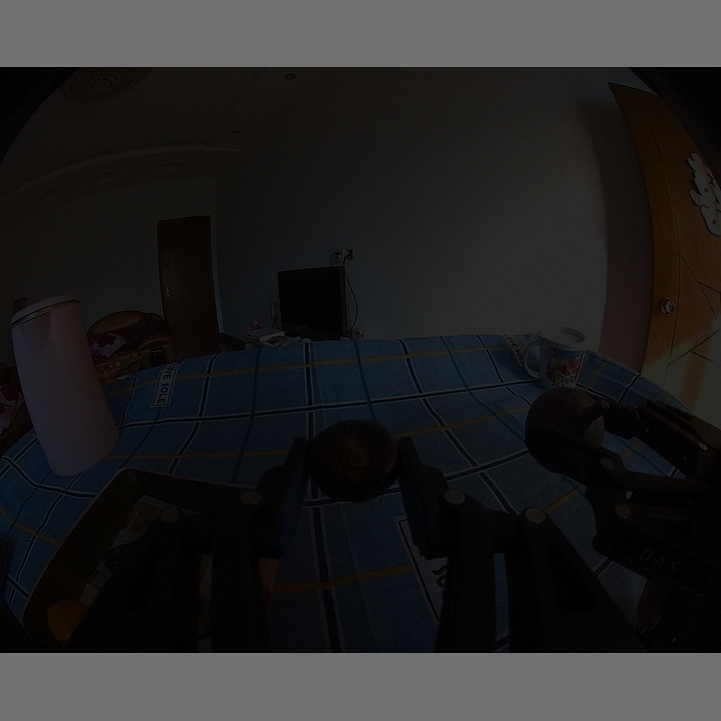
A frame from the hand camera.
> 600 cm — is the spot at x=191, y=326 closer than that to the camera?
yes
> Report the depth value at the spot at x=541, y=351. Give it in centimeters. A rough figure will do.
39 cm
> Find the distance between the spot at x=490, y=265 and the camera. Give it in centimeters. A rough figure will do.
106 cm
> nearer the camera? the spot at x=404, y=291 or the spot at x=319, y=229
the spot at x=404, y=291
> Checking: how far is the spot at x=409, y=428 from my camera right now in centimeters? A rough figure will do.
31 cm
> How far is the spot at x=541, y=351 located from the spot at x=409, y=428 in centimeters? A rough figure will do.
28 cm
